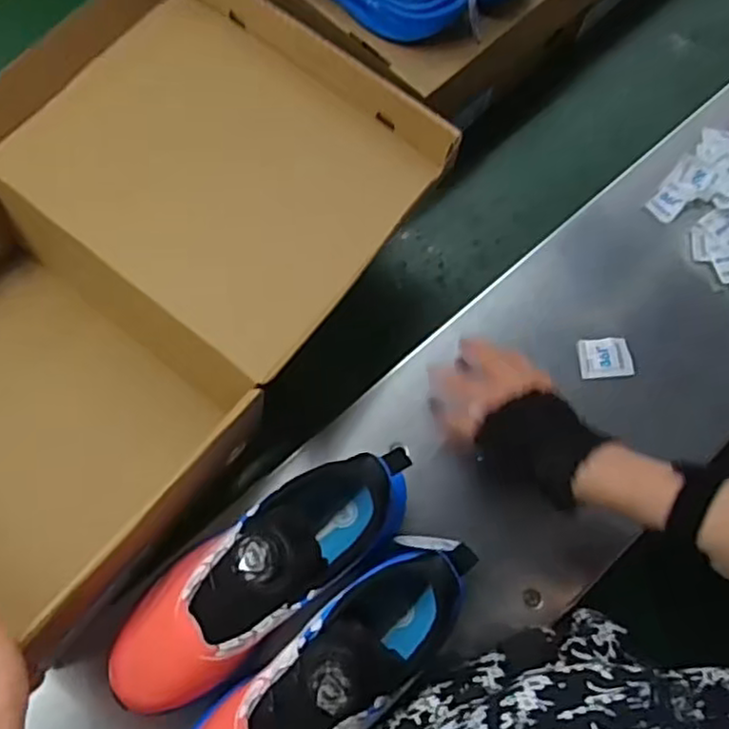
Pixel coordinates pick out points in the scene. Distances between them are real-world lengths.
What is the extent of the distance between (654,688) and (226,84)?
0.558 meters

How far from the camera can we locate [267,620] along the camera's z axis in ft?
1.465

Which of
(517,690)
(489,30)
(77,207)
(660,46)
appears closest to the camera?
(517,690)

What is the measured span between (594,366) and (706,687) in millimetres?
368

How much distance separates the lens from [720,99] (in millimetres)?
686

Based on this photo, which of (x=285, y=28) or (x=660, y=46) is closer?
(x=285, y=28)

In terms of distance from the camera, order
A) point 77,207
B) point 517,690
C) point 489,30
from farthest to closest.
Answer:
point 489,30 > point 77,207 > point 517,690

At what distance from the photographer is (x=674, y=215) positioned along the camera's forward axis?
64.2 centimetres

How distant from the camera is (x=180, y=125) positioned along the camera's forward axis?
1.989 ft

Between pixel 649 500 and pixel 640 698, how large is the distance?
0.200 metres

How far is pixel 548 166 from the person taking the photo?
0.689 metres

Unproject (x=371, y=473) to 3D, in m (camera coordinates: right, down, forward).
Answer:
(0.005, 0.072, 0.459)

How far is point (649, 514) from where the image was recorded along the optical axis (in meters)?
0.438

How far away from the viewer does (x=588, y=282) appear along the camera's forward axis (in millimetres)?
660

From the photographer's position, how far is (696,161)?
648 mm

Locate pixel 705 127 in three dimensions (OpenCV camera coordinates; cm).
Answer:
(33.5, -23.3, 67.9)

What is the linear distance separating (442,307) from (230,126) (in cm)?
25.2

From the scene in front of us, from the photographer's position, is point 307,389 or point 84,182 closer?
point 84,182

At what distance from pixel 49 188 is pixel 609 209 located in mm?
494

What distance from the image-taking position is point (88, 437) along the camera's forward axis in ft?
1.965

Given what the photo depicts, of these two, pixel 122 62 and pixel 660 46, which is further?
pixel 660 46

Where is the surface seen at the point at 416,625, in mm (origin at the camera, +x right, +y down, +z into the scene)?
(37, 185, 489)

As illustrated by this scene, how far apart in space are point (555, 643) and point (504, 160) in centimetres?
46.0
